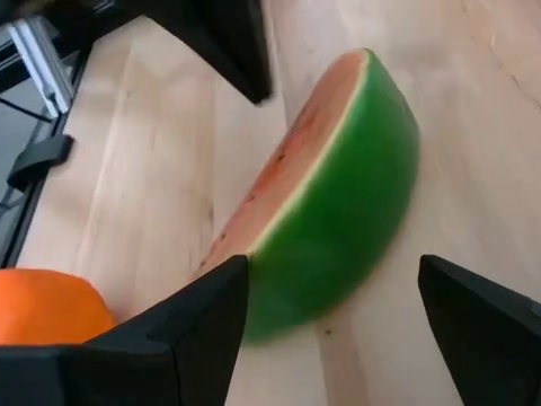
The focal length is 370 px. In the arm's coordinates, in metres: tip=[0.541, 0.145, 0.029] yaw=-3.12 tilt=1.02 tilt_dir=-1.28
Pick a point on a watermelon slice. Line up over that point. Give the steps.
Watermelon slice: at (325, 193)
Going straight down, the gripper lands at: (372, 303)
Gap right in the picture ≈ -0.002 m
Gap up in the picture ≈ 0.021 m
Picture right, in the arm's axes = (cos(yaw), sin(yaw)) = (cos(-3.12), sin(-3.12)) = (-1.000, -0.022)
Picture up, in the arm's axes = (-sin(yaw), cos(yaw)) = (0.022, -1.000)
Move = gap right · picture right + gap up · picture up = -0.002 · (-1.000, -0.022) + 0.021 · (0.022, -1.000) = (0.002, -0.021) m
Target = tip + move = (0.541, 0.145) + (0.002, -0.021) = (0.543, 0.124) m
Distance to move = √(0.002² + (-0.021)²) = 0.021 m
Already lined up (within 0.02 m)? 0.021 ≥ 0.02, so no
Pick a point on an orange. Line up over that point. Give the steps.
Orange: at (20, 305)
Going straight down, the gripper lands at: (372, 303)
Gap right in the picture ≈ -0.118 m
Gap up in the picture ≈ -0.001 m
Picture right, in the arm's axes = (cos(yaw), sin(yaw)) = (cos(-3.12), sin(-3.12)) = (-1.000, -0.022)
Picture up, in the arm's axes = (-sin(yaw), cos(yaw)) = (0.022, -1.000)
Move = gap right · picture right + gap up · picture up = -0.118 · (-1.000, -0.022) + (-0.001) · (0.022, -1.000) = (0.118, 0.004) m
Target = tip + move = (0.541, 0.145) + (0.118, 0.004) = (0.659, 0.149) m
Distance to move = √(0.118² + 0.004²) = 0.118 m
Already lined up (within 0.02 m)? 0.118 ≥ 0.02, so no
